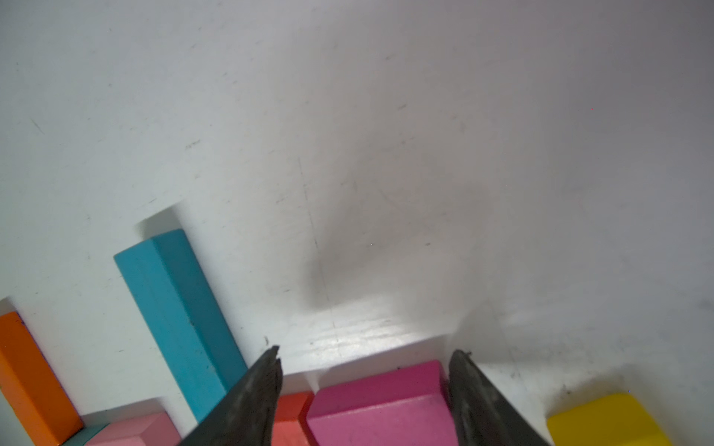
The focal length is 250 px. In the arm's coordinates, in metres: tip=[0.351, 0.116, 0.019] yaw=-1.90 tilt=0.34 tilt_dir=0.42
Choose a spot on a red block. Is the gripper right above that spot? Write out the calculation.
Red block: pixel (294, 417)
Spot straight below the gripper: (363, 343)
Error right in the image ≈ -0.027 m
Error up in the image ≈ -0.029 m
Image right, in the arm's axes = (cos(yaw), sin(yaw)) = (cos(-1.90), sin(-1.90)) = (-0.323, -0.946)
Image up, in the arm's axes = (-sin(yaw), cos(yaw)) = (0.946, -0.323)
Move = error right * image right + error up * image up = -0.027 * (-0.323, -0.946) + (-0.029) * (0.946, -0.323) = (-0.019, 0.035) m
Goal = tip + move = (0.351, 0.116) + (-0.019, 0.035) = (0.332, 0.151) m
Distance to move = sqrt((-0.019)^2 + 0.035^2) = 0.040 m
Lined up (within 0.02 m)? 0.040 >= 0.02, so no
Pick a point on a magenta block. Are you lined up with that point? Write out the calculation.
Magenta block: pixel (386, 408)
Spot straight below the gripper: (363, 343)
Error right in the image ≈ 0.012 m
Error up in the image ≈ -0.014 m
Image right, in the arm's axes = (cos(yaw), sin(yaw)) = (cos(-1.90), sin(-1.90)) = (-0.323, -0.946)
Image up, in the arm's axes = (-sin(yaw), cos(yaw)) = (0.946, -0.323)
Move = error right * image right + error up * image up = 0.012 * (-0.323, -0.946) + (-0.014) * (0.946, -0.323) = (-0.017, -0.007) m
Goal = tip + move = (0.351, 0.116) + (-0.017, -0.007) = (0.334, 0.109) m
Distance to move = sqrt((-0.017)^2 + (-0.007)^2) = 0.018 m
Lined up (within 0.02 m)? 0.018 < 0.02, so yes
